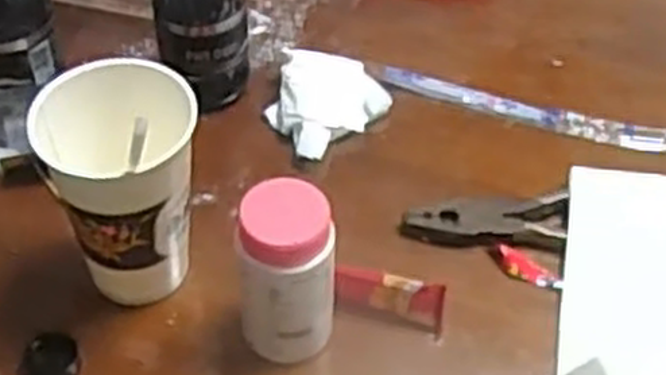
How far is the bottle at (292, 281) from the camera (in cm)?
55.9
